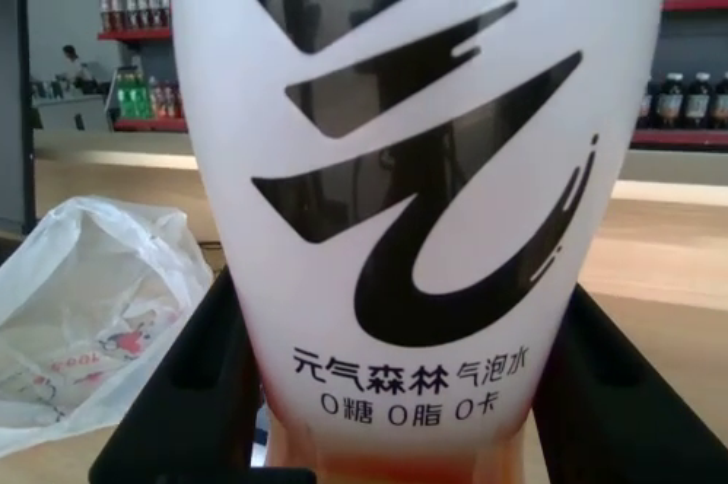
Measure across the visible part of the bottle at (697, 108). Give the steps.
Real span ≈ 19.0 cm
Opposite edges: (694, 129), (703, 73)
Span in the image = √((703 - 694)² + (129 - 73)²) = 57 px
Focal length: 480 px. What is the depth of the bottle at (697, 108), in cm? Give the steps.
Distance = focal length · real span / span in the image = 480 · 19.0 / 57 = 160.0 cm
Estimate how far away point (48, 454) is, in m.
0.40
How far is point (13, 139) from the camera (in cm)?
55.6
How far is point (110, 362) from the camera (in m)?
0.50
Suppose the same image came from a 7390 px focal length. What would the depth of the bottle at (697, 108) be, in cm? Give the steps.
Distance = focal length · real span / span in the image = 7390 · 19.0 / 57 = 2463.3 cm
